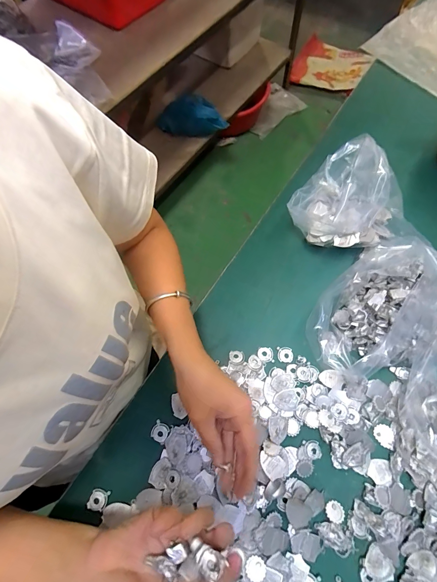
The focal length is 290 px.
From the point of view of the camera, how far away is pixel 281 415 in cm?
37.1

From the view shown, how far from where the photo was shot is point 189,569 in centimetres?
22.8

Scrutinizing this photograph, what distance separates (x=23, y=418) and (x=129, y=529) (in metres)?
0.142

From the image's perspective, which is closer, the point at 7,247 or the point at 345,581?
the point at 7,247

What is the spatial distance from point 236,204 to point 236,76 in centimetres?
61.6

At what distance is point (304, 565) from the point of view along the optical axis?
1.044ft

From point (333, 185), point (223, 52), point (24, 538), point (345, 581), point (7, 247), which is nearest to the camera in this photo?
point (7, 247)

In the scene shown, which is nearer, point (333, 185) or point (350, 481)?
point (350, 481)

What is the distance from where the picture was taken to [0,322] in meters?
0.183

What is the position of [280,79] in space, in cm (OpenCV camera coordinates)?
(33.7, -115.3, 158.9)

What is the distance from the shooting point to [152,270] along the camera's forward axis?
35.3cm

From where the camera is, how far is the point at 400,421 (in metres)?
0.364

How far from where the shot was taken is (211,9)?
0.942 meters

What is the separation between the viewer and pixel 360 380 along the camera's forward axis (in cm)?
38.6

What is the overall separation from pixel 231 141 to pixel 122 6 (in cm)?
71.4

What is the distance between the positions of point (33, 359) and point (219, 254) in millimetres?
1093

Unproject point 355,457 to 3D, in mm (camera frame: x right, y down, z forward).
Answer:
(165, 201, 351)

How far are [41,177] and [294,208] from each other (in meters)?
0.331

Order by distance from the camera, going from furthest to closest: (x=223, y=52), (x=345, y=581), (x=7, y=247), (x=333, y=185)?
(x=223, y=52), (x=333, y=185), (x=345, y=581), (x=7, y=247)

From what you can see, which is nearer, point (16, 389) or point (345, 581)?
point (16, 389)

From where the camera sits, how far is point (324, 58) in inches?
66.90

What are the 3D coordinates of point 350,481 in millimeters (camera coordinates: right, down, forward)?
(158, 229, 350)

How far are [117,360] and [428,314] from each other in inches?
14.97
